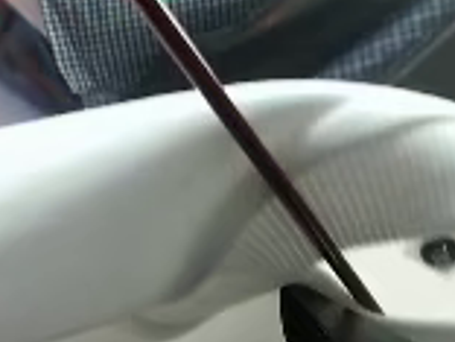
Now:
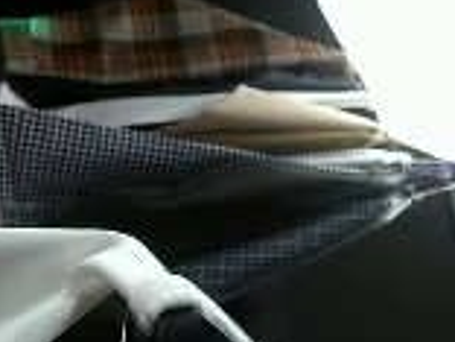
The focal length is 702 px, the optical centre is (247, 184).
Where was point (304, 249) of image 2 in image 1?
[406, 44]
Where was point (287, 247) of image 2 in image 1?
[385, 47]
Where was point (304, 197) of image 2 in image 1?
out of view
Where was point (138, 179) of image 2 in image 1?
[206, 26]
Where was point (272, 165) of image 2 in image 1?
out of view
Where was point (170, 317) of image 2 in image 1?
on the gripper
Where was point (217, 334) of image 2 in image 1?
on the gripper
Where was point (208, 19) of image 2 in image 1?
out of view
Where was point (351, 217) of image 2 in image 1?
out of view
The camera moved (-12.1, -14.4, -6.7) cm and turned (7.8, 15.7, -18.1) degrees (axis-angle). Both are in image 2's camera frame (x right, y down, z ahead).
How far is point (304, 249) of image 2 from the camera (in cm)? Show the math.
Same point in image 1: (406, 44)
Lens distortion: small
Without the rotation = (406, 44) rotated by (-7.8, -15.7, 18.1) degrees = (232, 167)
Disparity in y = 167 − 249 = -82 px
Pixels from centre = 167 − 184 = -17 px
Depth = (focal length × move down − pixels from centre × move ahead) / disparity = (702 × (-14.4) − (-17) × (-6.7)) / (-82) = (-10108.8 − 113.9) / (-82) = -10222.7 / (-82) = 124.7 cm
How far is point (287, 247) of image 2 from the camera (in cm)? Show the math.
Same point in image 1: (385, 47)
Lens distortion: small
Without the rotation = (385, 47) rotated by (-7.8, -15.7, 18.1) degrees = (213, 163)
Disparity in y = 163 − 247 = -84 px
Pixels from centre = 163 − 184 = -21 px
Depth = (focal length × move down − pixels from centre × move ahead) / disparity = (702 × (-14.4) − (-21) × (-6.7)) / (-84) = (-10108.8 − 140.7) / (-84) = -10249.5 / (-84) = 122.0 cm
